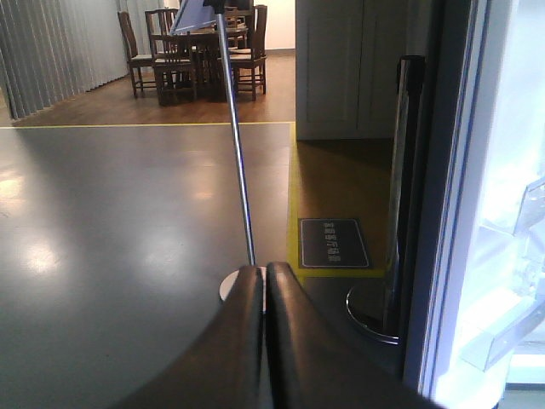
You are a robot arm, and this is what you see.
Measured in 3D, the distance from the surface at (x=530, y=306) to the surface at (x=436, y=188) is 16 in.
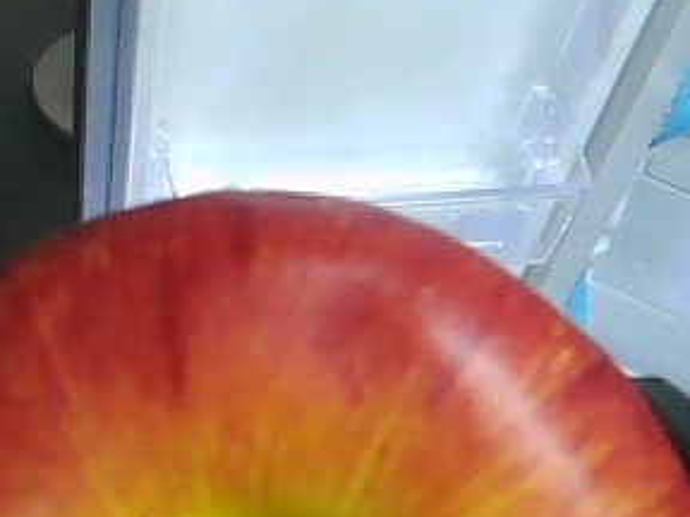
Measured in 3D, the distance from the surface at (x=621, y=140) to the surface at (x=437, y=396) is 31 in.
